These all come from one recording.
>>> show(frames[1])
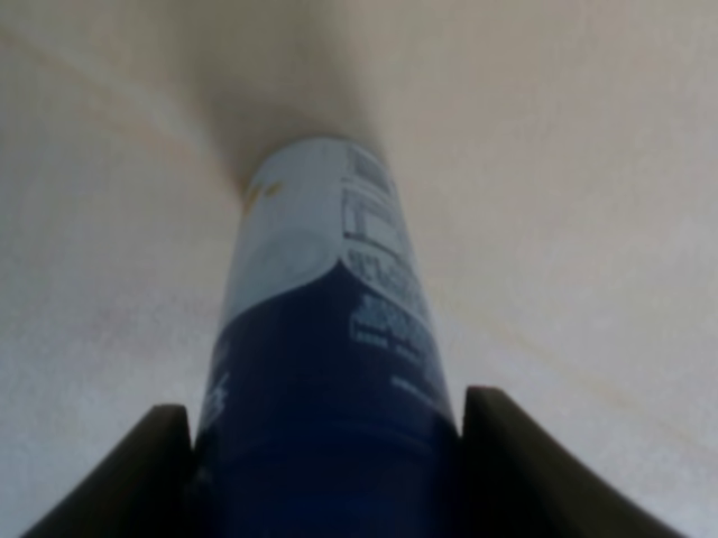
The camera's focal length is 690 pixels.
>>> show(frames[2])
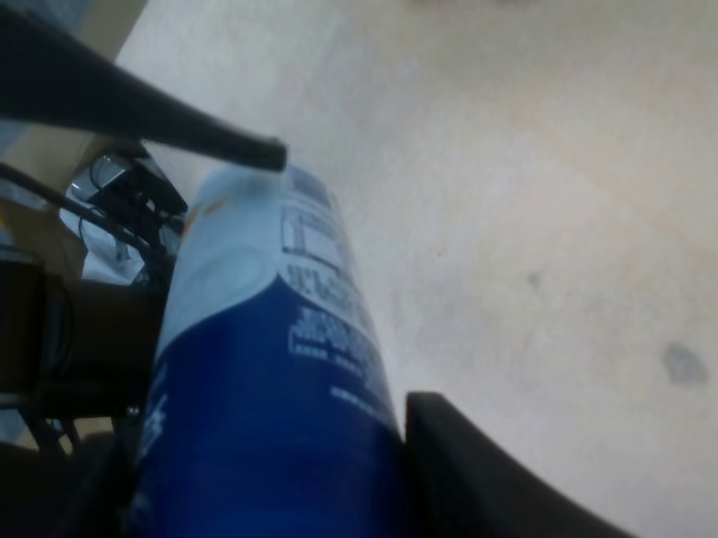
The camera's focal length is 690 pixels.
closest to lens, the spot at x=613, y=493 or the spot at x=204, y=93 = the spot at x=613, y=493
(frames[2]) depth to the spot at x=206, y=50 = 25.8 in
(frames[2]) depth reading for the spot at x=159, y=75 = 27.5 in
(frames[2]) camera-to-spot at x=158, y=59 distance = 27.6 in
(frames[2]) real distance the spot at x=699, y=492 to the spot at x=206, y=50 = 21.5 in
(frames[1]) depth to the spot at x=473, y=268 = 10.4 in
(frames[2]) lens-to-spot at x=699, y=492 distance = 14.3 in
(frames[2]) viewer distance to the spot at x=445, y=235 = 18.8 in
